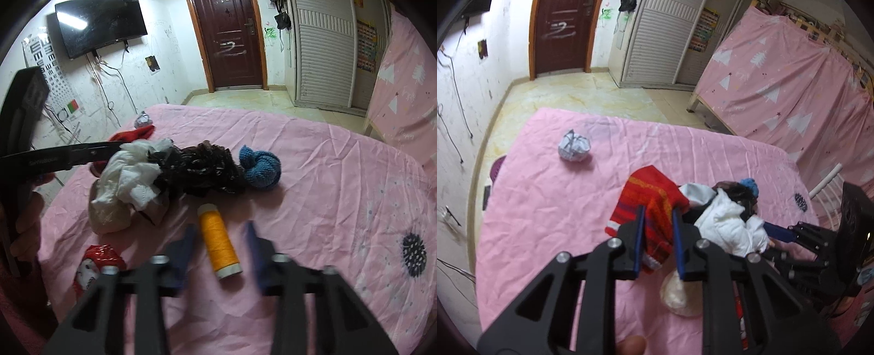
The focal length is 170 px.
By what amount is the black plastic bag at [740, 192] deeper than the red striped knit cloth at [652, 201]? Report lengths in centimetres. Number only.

5.2

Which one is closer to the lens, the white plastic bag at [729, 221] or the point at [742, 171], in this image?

white plastic bag at [729, 221]

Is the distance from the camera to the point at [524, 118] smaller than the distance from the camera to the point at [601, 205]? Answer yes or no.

No.

